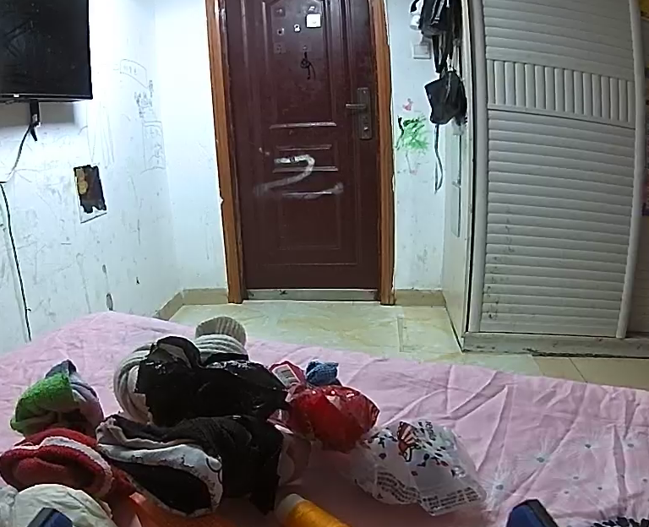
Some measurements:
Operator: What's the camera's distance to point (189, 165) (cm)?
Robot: approximately 267.6 cm
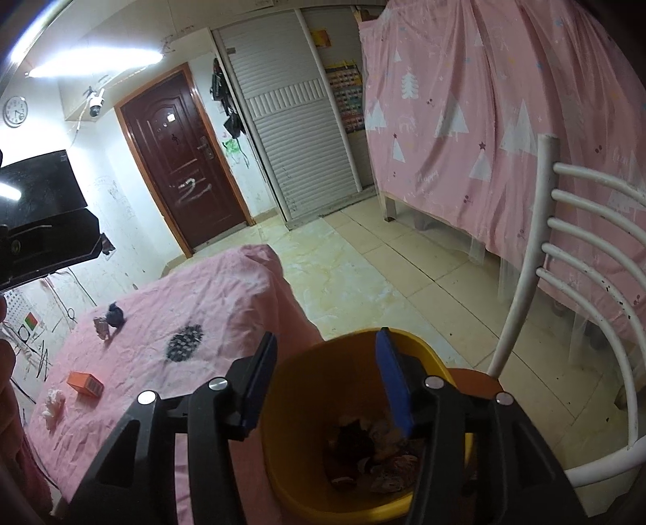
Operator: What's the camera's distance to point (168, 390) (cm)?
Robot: approximately 16.8 cm
